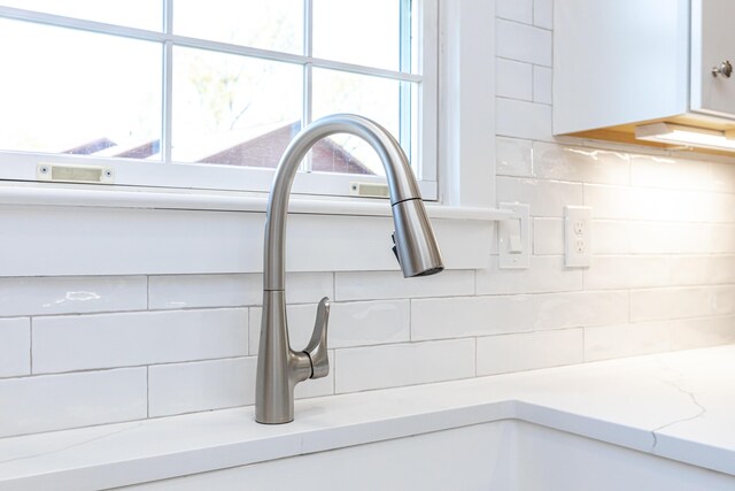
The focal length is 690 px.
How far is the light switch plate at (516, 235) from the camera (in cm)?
138.5
